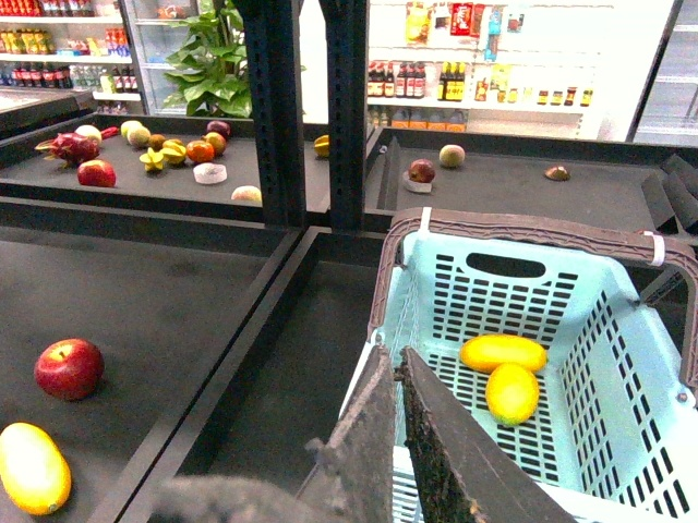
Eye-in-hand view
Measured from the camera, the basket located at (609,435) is 45.4 centimetres away.
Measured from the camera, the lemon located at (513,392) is 53.7 centimetres away.
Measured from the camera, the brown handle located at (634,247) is 37.9 centimetres away.
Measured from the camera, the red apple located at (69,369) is 58.1 centimetres away.
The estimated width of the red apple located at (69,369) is 8.2 centimetres.
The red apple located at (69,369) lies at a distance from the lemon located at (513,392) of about 58.2 centimetres.
